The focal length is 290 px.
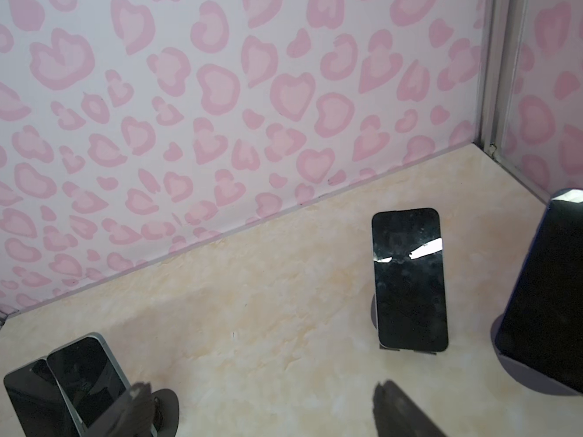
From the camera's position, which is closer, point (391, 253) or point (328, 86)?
point (391, 253)

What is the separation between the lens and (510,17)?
44.6 centimetres

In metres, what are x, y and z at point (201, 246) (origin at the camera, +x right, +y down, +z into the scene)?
(-0.191, 0.056, 0.602)

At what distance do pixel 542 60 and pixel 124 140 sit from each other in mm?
629

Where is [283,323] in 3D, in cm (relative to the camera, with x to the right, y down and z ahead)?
(-1.4, 14.5, 42.5)

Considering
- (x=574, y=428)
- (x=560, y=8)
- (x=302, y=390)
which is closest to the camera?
(x=574, y=428)

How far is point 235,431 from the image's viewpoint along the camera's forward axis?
1.137 feet

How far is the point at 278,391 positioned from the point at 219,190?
354 mm

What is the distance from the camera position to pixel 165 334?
18.83 inches

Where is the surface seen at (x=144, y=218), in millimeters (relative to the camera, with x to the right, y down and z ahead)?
(-309, 0, 586)

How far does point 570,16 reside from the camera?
1.282 feet

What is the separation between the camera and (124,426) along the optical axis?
0.073 meters

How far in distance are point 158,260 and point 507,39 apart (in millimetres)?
716

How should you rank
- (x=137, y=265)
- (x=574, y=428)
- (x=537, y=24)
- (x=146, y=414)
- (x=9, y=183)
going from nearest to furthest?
(x=146, y=414), (x=574, y=428), (x=537, y=24), (x=9, y=183), (x=137, y=265)

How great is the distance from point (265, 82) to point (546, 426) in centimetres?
49.9

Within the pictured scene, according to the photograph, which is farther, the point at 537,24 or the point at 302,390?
the point at 537,24

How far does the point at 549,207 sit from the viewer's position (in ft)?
0.845

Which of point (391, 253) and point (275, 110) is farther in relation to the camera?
point (275, 110)

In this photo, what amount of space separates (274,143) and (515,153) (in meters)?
0.406

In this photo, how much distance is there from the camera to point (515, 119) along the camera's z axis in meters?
0.519

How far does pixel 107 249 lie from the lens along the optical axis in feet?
2.039

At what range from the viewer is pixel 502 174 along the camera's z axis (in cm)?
48.6

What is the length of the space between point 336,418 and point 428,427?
0.303m
